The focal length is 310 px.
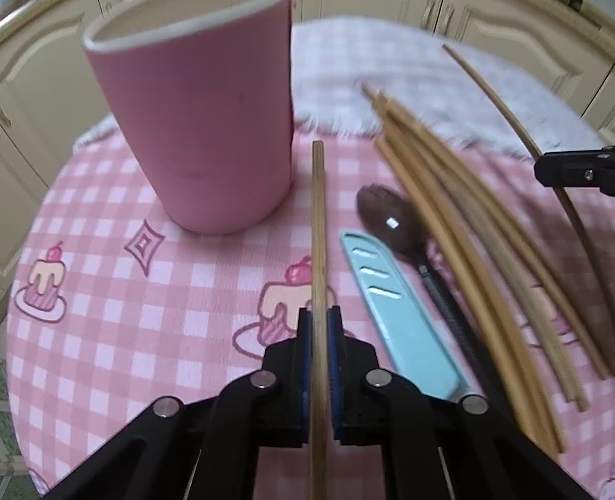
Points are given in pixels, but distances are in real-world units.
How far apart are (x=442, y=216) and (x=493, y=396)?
100mm

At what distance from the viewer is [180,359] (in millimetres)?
129

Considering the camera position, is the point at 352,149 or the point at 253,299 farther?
the point at 352,149

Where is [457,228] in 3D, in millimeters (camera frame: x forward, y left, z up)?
(157, -82, 11)

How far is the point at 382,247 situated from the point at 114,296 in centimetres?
14.2

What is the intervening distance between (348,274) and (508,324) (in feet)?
0.285

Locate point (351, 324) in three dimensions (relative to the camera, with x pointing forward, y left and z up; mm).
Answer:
(139, -20, -34)

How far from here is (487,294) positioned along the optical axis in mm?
138

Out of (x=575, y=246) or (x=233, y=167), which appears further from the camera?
(x=575, y=246)

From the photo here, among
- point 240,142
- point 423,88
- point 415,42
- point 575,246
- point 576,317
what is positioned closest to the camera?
point 240,142

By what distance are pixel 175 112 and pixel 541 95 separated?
35.5 centimetres

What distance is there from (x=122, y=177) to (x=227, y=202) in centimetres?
9.8

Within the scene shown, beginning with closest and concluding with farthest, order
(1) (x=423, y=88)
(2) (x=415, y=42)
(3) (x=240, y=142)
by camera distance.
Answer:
1. (3) (x=240, y=142)
2. (1) (x=423, y=88)
3. (2) (x=415, y=42)

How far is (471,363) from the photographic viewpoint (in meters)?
0.127

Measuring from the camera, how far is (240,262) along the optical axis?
15.3 centimetres

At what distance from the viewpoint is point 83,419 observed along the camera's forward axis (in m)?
0.110

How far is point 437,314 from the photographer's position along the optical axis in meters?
0.141

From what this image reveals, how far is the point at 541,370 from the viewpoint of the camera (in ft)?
0.404

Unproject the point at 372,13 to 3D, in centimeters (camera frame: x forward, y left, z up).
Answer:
(62.0, -16.3, 60.6)

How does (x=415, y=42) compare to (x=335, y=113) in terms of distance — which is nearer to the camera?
(x=335, y=113)

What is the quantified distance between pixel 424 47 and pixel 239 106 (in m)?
0.264

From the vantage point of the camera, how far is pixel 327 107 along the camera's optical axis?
0.202m

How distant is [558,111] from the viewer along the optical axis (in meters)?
0.228
